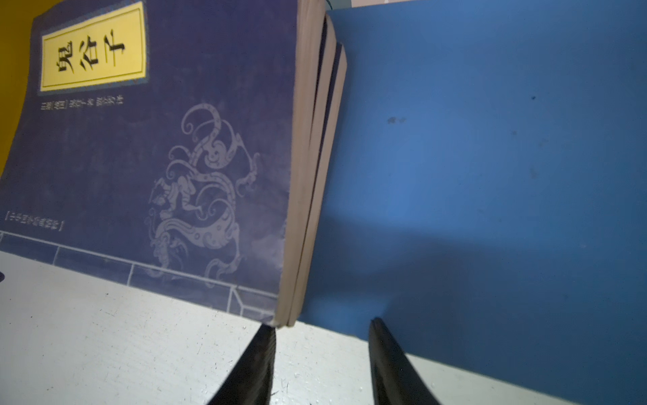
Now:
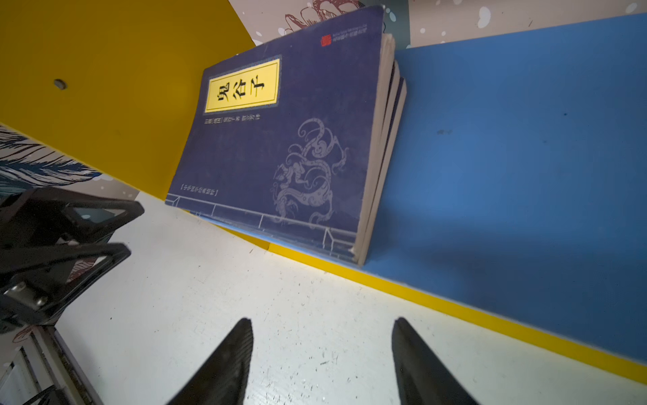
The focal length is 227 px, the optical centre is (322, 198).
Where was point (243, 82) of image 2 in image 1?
[92, 41]
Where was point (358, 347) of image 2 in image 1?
[311, 369]
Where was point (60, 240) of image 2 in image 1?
out of view
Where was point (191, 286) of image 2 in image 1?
[99, 321]
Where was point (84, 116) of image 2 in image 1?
out of view
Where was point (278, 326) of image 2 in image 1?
[216, 357]
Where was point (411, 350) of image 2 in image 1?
on the gripper
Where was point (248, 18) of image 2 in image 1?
out of view
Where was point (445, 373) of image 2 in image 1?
on the gripper
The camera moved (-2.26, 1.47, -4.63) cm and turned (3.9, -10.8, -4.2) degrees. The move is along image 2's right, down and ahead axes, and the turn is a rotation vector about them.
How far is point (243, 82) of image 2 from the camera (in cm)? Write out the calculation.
Same point in image 1: (92, 41)
Lens distortion: small, but non-square pixels can throw off triangulation
Depth ≈ 18.6 cm
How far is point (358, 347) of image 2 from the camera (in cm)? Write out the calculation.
Same point in image 1: (311, 369)
Lens distortion: small, but non-square pixels can throw off triangulation
Depth ≈ 25.8 cm
